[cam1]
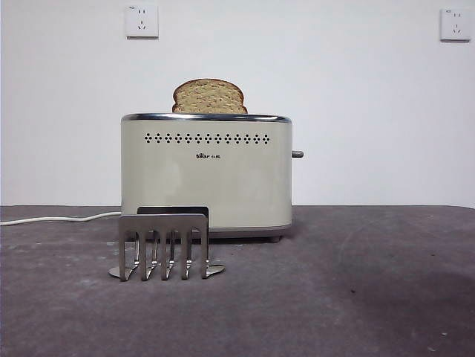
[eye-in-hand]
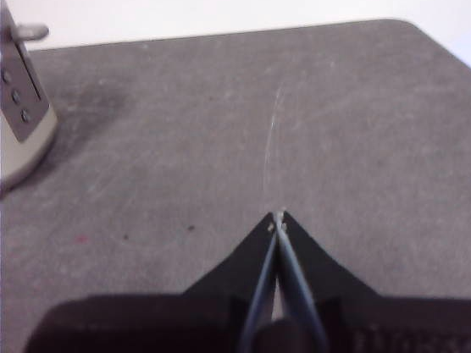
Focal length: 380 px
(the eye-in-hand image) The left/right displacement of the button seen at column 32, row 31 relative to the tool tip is 9 inches to the left.
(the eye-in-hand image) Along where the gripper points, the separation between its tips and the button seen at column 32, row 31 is 11 inches.
